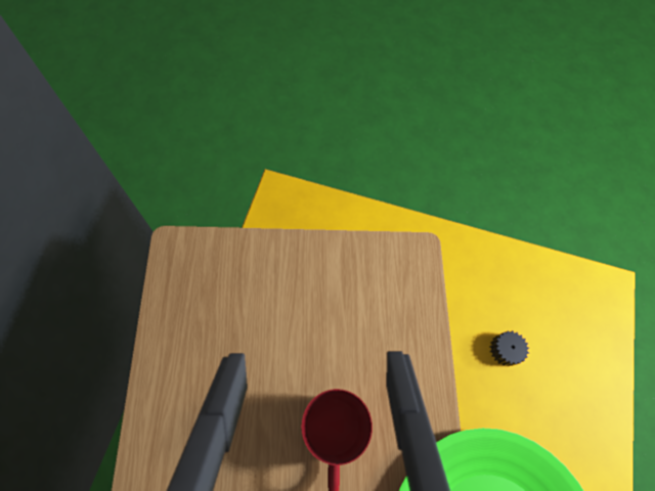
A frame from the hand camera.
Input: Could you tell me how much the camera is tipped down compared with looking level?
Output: 67°
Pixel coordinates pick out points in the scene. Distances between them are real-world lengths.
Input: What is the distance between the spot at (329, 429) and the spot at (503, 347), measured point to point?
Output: 23.5cm
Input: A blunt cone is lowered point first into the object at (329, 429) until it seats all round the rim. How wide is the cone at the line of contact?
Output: 7.2cm
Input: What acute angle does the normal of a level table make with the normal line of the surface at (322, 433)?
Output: 0°
